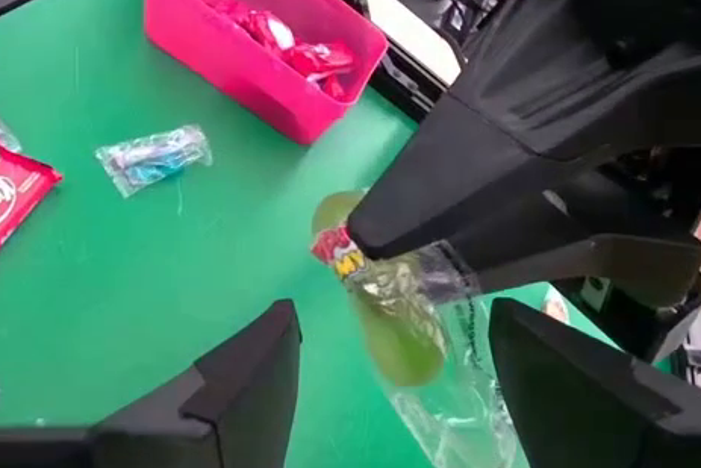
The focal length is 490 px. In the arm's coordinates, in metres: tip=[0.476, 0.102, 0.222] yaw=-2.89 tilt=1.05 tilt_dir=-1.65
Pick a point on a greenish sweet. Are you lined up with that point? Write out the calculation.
Greenish sweet: at (395, 323)
Going straight down, the gripper lands at: (392, 329)
Offset right in the picture ≈ -0.009 m
Offset up in the picture ≈ -0.005 m
Picture right, in the arm's axes = (cos(yaw), sin(yaw)) = (cos(-2.89), sin(-2.89)) = (-0.969, -0.249)
Picture up, in the arm's axes = (-sin(yaw), cos(yaw)) = (0.249, -0.969)
Move = offset right · picture right + offset up · picture up = -0.009 · (-0.969, -0.249) + (-0.005) · (0.249, -0.969) = (0.007, 0.007) m
Target = tip + move = (0.476, 0.102) + (0.007, 0.007) = (0.483, 0.109) m
Distance to move = √(0.007² + 0.007²) = 0.010 m
Lined up (within 0.02 m)? 0.010 < 0.02, so yes
